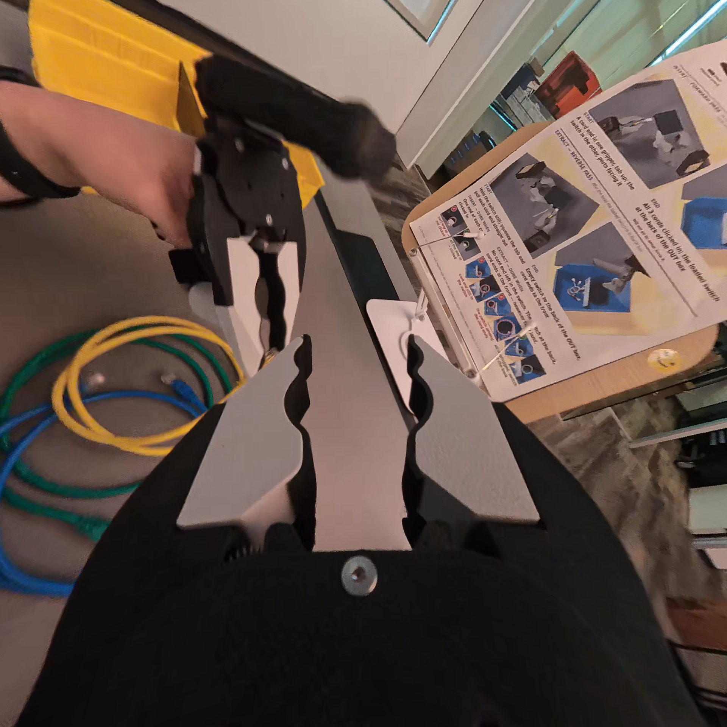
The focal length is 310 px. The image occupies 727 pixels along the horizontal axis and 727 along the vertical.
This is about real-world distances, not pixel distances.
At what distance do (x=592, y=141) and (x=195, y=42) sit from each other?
276.3cm

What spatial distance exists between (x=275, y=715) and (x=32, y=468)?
1.022 ft

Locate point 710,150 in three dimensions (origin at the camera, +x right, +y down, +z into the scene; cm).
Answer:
(34.9, -21.4, 30.6)

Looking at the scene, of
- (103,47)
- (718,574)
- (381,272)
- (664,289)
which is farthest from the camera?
(718,574)

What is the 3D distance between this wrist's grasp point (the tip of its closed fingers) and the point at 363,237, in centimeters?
55.1

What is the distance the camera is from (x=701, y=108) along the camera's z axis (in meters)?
0.316

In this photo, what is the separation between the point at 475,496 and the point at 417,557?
21mm

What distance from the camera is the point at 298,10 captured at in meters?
2.103

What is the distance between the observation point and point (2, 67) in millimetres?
178

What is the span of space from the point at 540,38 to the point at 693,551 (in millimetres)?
4621

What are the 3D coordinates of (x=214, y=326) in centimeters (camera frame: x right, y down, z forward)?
(-17.9, -4.4, 36.8)

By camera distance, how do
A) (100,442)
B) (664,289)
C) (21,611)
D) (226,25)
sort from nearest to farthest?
(21,611) → (100,442) → (664,289) → (226,25)

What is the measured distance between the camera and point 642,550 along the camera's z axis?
222.9 cm

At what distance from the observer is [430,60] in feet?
8.770

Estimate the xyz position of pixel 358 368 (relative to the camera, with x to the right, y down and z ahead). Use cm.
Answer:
(-0.7, 0.7, 47.0)

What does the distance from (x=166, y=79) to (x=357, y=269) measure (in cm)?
37.9

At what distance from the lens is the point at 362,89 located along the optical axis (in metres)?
2.684

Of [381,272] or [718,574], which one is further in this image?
[718,574]

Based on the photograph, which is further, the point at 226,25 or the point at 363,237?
the point at 226,25

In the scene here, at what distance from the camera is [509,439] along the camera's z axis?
81 millimetres

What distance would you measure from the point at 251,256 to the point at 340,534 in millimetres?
301

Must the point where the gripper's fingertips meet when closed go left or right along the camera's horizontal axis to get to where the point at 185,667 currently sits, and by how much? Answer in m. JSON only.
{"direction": "left", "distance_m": 0.022}

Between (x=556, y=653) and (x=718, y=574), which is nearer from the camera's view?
(x=556, y=653)

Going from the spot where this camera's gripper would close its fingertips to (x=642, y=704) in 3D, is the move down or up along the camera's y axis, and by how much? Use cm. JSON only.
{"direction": "down", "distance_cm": 5.5}

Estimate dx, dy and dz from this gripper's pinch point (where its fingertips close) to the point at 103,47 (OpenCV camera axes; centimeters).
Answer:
(-32.7, -38.7, 23.1)

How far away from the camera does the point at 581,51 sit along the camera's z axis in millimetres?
3188

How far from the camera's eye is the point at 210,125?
167 millimetres
